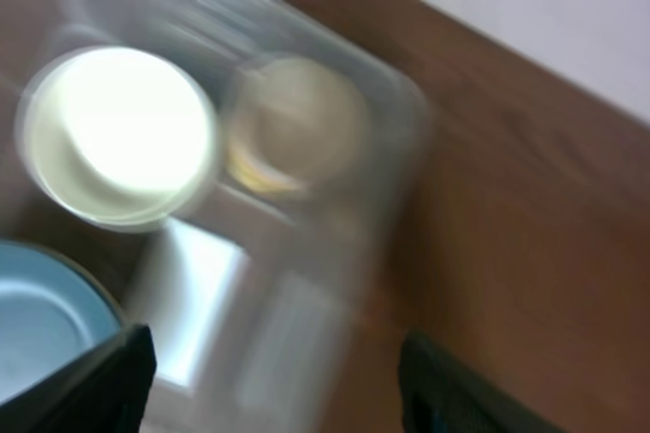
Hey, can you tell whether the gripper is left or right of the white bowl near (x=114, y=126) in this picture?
Right
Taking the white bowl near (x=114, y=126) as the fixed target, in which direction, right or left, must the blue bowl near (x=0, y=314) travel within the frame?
Right
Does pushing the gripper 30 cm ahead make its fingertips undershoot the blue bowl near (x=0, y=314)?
No
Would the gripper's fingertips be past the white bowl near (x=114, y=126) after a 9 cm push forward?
No
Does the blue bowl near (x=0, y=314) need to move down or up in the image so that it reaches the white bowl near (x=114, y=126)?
Up
